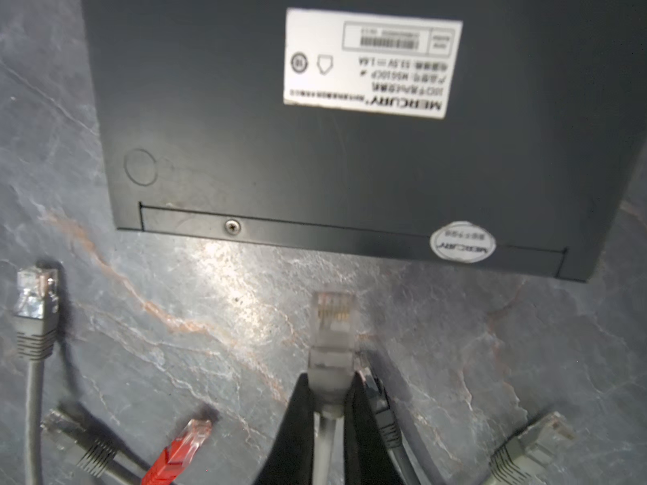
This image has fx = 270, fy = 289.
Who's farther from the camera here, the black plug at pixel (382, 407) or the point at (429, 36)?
the black plug at pixel (382, 407)

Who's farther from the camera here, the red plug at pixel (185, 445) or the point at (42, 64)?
the red plug at pixel (185, 445)

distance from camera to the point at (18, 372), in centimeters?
15.6 cm

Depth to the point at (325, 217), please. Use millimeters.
87 mm

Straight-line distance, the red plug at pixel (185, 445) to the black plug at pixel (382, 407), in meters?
0.104 m

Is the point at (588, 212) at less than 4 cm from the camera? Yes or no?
no

